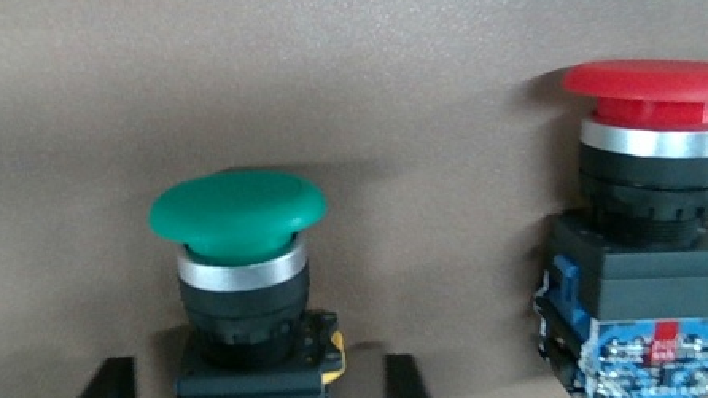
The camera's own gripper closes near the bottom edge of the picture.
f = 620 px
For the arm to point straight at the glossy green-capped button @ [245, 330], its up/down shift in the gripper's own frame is 26 millimeters up.
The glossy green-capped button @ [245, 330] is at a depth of 133 millimeters.
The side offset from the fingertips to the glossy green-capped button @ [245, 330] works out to 1 millimeter to the left.
